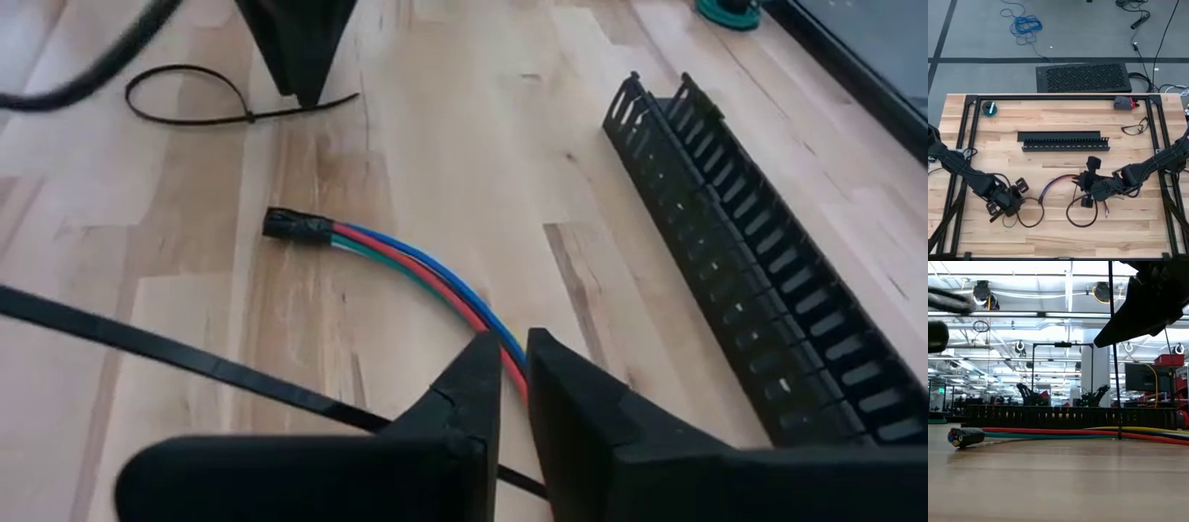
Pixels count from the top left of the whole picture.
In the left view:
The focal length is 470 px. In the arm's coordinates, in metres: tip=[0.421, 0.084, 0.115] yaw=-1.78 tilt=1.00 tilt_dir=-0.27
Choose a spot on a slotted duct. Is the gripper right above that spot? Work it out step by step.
Slotted duct: pixel (741, 261)
Going straight down, the gripper lands at: (462, 470)
Error right in the picture ≈ 0.143 m
Error up in the picture ≈ 0.099 m
Picture right, in the arm's axes = (cos(yaw), sin(yaw)) = (cos(-1.78), sin(-1.78)) = (-0.208, -0.978)
Picture up, in the arm's axes = (-sin(yaw), cos(yaw)) = (0.978, -0.208)
Move = error right × picture right + error up × picture up = 0.143 × (-0.208, -0.978) + 0.099 × (0.978, -0.208) = (0.067, -0.160) m
Target = tip + move = (0.421, 0.084) + (0.067, -0.160) = (0.488, -0.076) m
Distance to move = √(0.067² + (-0.160)²) = 0.173 m
Lined up (within 0.02 m)? 0.173 ≥ 0.02, so no
